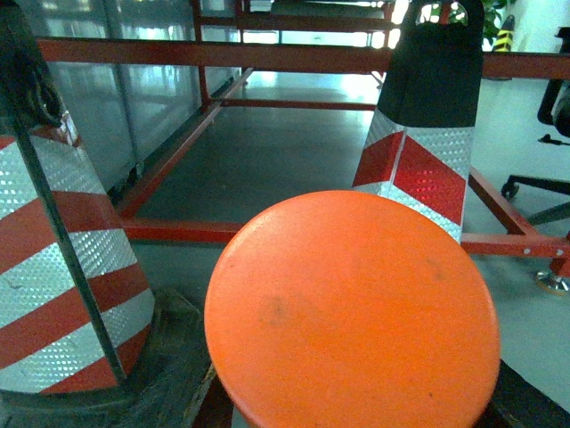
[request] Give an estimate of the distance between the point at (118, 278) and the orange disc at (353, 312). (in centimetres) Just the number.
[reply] 60.5
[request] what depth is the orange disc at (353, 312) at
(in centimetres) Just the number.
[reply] 6.1
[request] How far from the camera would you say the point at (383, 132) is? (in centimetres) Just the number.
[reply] 48.8
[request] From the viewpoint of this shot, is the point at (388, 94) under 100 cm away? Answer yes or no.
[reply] yes
